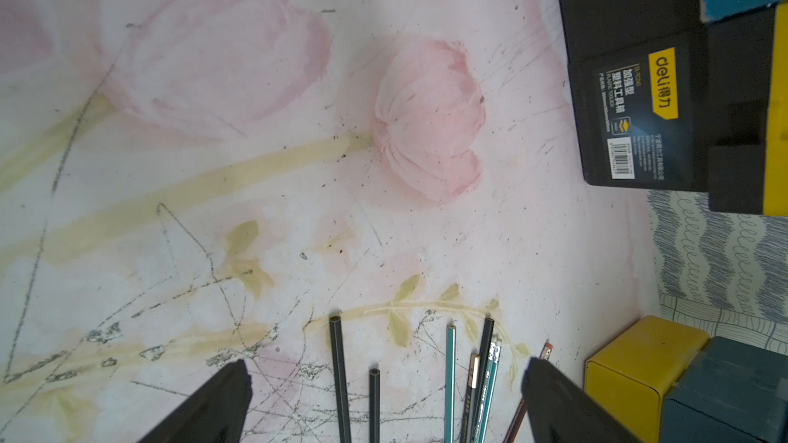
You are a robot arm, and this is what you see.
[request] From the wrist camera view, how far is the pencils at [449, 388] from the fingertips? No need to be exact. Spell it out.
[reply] one hundred seventy-seven millimetres
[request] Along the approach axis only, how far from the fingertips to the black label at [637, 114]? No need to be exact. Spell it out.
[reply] two hundred fourteen millimetres
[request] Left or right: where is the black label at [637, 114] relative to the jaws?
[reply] right
